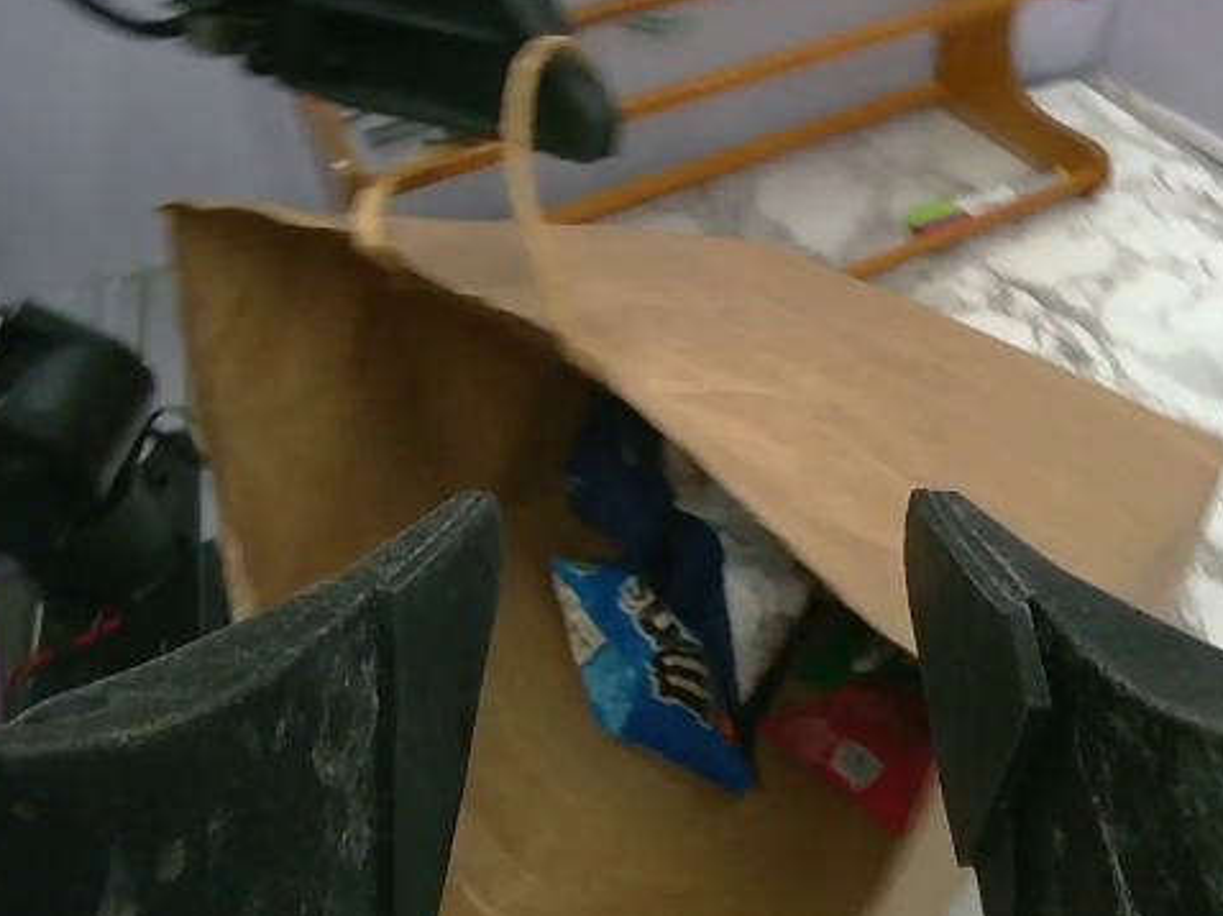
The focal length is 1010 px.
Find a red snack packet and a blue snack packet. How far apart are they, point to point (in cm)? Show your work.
Red snack packet: pixel (860, 735), depth ≈ 38.7 cm
Blue snack packet: pixel (646, 671), depth ≈ 38.4 cm
Offset across the image ≈ 8.6 cm
Depth offset = 38.7 - 38.4 = 0.3 cm
Distance = √(offset across the image² + depth offset²) = √(8.6² + 0.3²) = 8.6 cm
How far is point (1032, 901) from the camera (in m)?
0.091
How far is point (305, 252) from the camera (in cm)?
29.4
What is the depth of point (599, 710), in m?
0.387
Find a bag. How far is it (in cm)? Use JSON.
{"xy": [367, 385], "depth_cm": 33.2}
